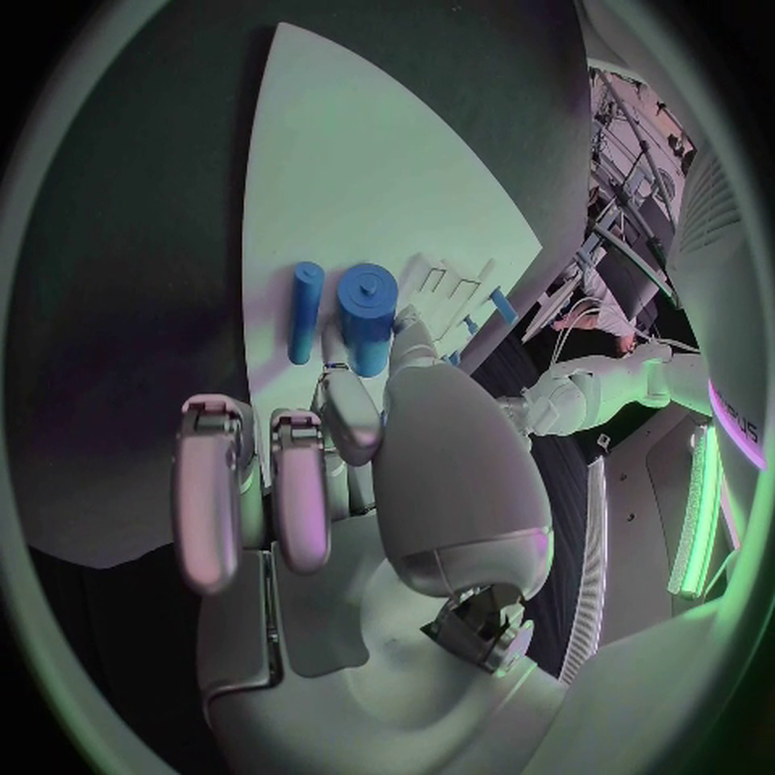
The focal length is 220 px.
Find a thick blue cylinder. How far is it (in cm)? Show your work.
Location: (367, 315)
Opposite edges: (339, 320), (393, 320)
Size in pixels = 393 - 339 = 54 px
Real size ~ 2.9 cm
Distance from the camera = focal length * real size / size in pixels = 220 * 2.9 / 54 = 11.8 cm
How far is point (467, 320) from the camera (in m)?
0.265
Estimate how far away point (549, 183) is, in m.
0.159
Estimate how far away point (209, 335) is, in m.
0.090
